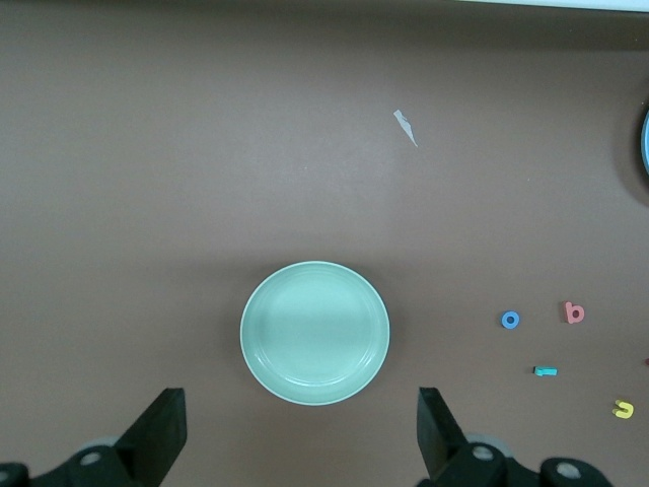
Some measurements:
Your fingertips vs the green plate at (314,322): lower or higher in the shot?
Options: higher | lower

lower

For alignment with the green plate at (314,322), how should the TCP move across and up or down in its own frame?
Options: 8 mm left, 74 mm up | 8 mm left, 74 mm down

8 mm left, 74 mm down

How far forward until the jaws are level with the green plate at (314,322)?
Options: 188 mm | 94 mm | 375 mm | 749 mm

375 mm

